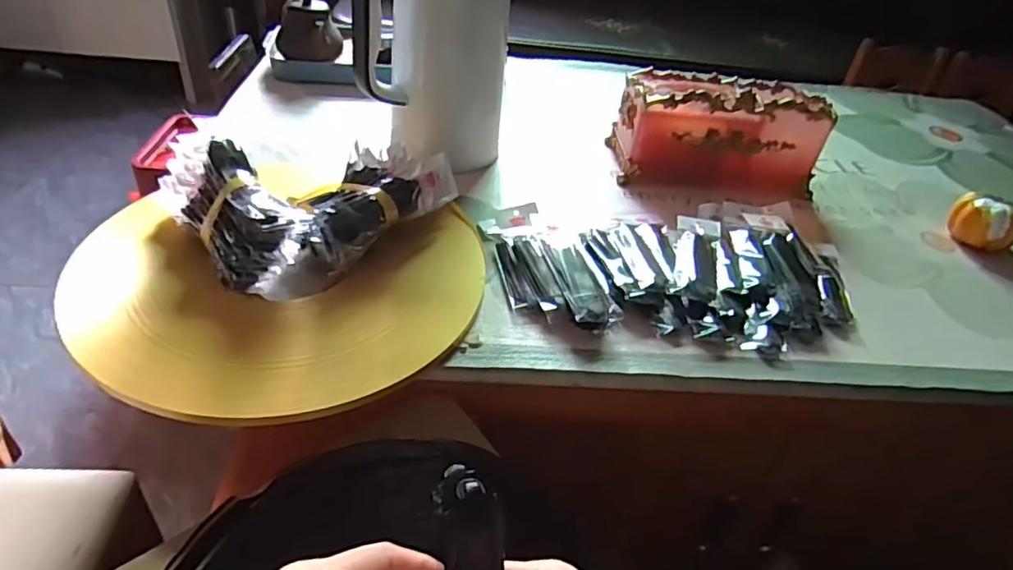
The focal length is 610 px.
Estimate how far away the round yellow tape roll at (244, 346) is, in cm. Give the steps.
Endpoints: (54, 290), (480, 309)
Actual span ≈ 41.5 cm
Span in the image = √((480 - 54)² + (309 - 290)²) = 426 px
Distance from the camera = focal length · actual span / span in the image = 610 · 41.5 / 426 = 59.4 cm
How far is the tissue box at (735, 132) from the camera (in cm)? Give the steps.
Endpoints: (612, 125), (828, 138)
Actual span ≈ 29.7 cm
Span in the image = √((828 - 612)² + (138 - 125)²) = 216 px
Distance from the camera = focal length · actual span / span in the image = 610 · 29.7 / 216 = 83.9 cm
